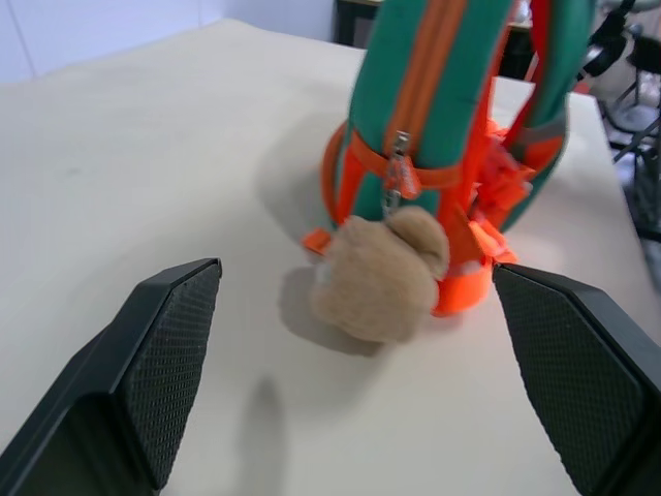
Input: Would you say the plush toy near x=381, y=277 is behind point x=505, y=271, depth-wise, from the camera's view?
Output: Yes
